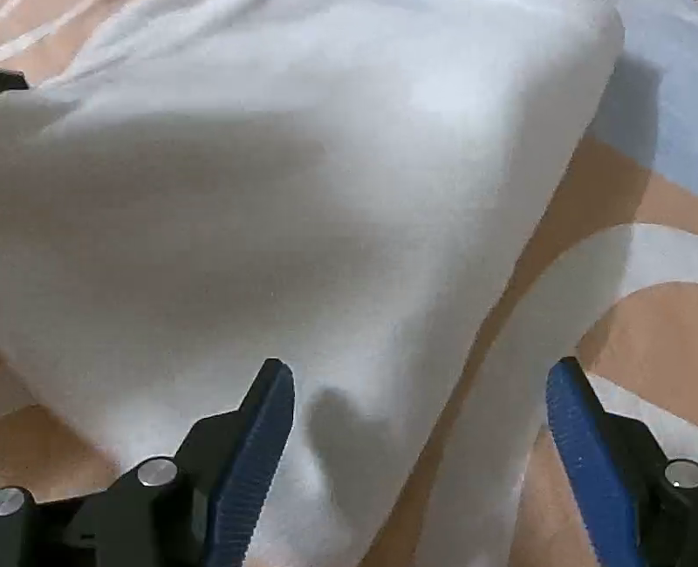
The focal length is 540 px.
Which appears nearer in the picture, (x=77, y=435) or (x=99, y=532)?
(x=99, y=532)

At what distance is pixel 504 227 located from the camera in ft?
0.54

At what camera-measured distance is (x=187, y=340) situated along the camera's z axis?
0.14 meters

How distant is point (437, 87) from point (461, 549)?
0.15 m

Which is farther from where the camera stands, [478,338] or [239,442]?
[478,338]

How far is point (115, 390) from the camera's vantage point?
0.14 m

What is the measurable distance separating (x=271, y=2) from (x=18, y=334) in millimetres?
167

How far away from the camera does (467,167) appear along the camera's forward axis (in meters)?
0.16

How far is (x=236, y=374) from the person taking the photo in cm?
14.1

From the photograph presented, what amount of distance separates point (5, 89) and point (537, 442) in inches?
8.71

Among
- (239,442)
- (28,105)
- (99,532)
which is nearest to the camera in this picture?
(99,532)

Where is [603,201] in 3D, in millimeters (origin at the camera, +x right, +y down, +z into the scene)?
(110, -35, 213)

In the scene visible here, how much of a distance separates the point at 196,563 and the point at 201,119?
134 millimetres

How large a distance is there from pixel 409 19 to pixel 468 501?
0.18 m

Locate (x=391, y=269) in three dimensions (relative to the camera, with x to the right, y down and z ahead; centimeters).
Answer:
(1.2, -0.4, 14.9)

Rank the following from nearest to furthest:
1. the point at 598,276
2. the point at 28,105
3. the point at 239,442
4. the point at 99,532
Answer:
the point at 99,532 → the point at 239,442 → the point at 28,105 → the point at 598,276

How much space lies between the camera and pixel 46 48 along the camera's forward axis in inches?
10.90

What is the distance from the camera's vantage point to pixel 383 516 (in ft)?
0.45

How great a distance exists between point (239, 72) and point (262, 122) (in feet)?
0.10

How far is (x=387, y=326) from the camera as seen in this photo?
0.469ft

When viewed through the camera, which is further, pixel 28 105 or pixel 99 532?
pixel 28 105

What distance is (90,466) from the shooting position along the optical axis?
15.3 cm

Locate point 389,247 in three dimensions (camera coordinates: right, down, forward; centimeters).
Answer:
(1.1, -1.0, 15.1)
